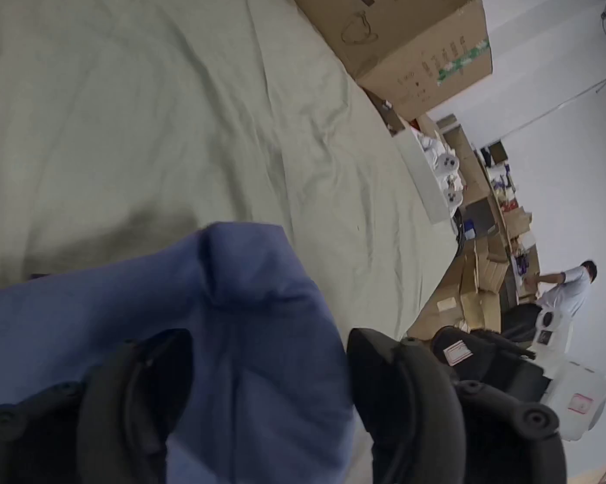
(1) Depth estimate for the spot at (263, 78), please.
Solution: Its depth is about 30 centimeters.
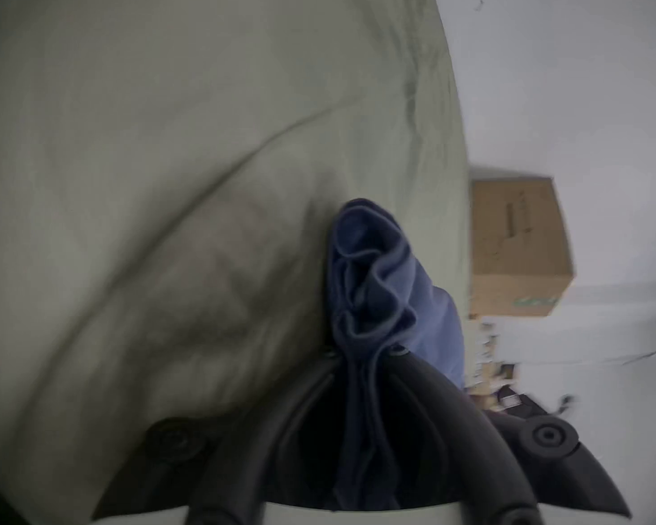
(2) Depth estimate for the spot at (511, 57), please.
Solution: Its depth is about 57 centimeters.
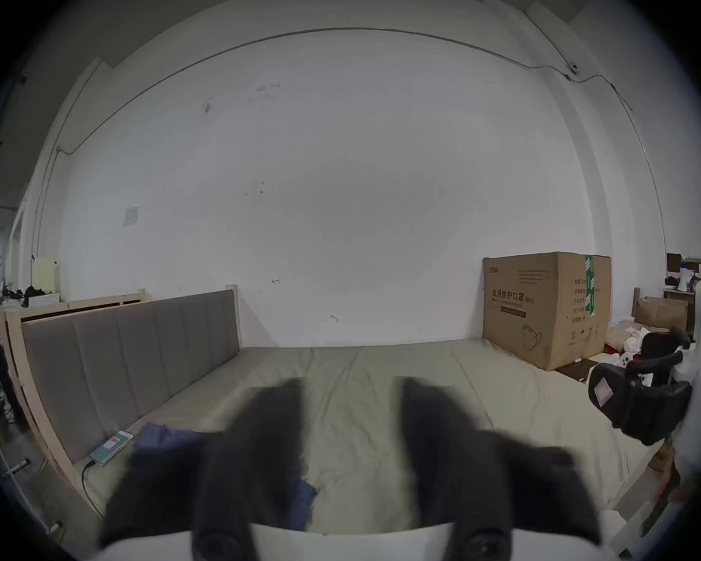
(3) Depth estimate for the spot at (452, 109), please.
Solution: Its depth is about 117 centimeters.
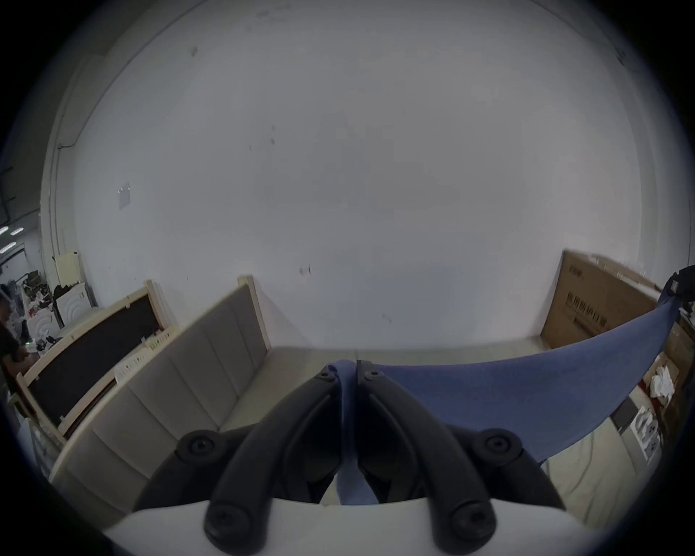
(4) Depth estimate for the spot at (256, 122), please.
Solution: Its depth is about 62 centimeters.
